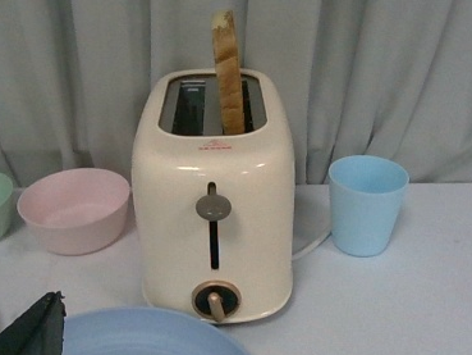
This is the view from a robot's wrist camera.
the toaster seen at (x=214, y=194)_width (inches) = 5
